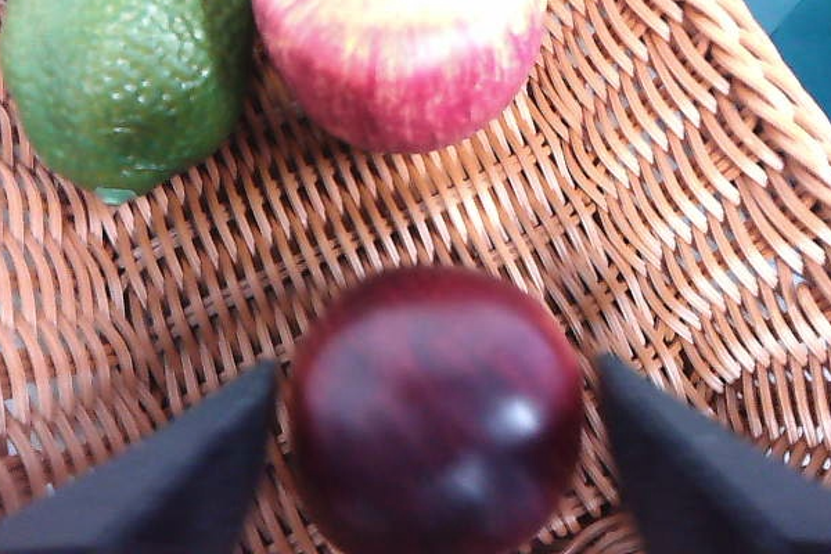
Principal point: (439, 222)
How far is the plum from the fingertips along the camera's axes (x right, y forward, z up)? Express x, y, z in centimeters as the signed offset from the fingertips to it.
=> (-0.1, -1.5, -0.5)
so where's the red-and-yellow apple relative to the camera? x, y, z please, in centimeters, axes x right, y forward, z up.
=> (-0.7, 12.6, 4.2)
